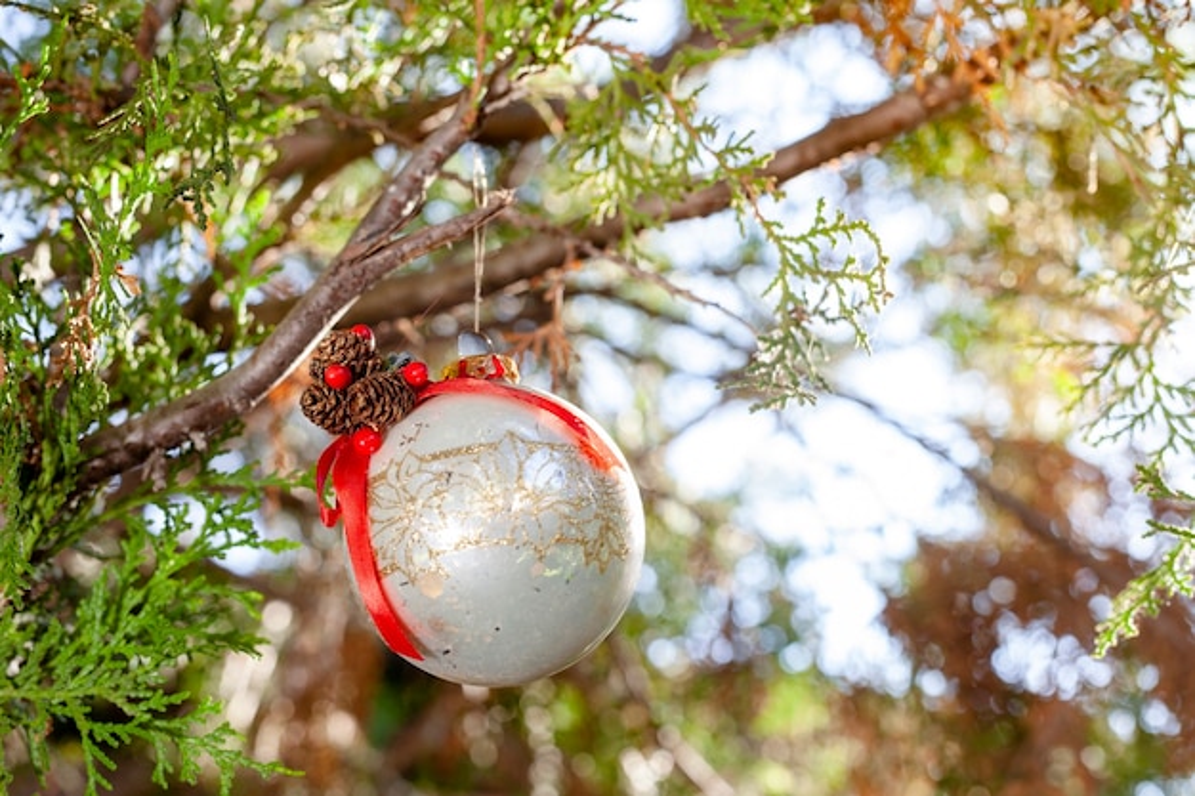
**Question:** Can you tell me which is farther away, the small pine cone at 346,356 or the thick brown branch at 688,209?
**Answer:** thick brown branch

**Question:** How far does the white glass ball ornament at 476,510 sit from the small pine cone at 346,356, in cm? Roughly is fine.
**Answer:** 6

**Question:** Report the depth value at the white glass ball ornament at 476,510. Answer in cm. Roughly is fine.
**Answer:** 49

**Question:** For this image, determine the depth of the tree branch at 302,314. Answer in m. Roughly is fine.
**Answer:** 0.55

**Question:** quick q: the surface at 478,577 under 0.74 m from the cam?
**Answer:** yes

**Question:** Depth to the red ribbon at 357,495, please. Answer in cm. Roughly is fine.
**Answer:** 51

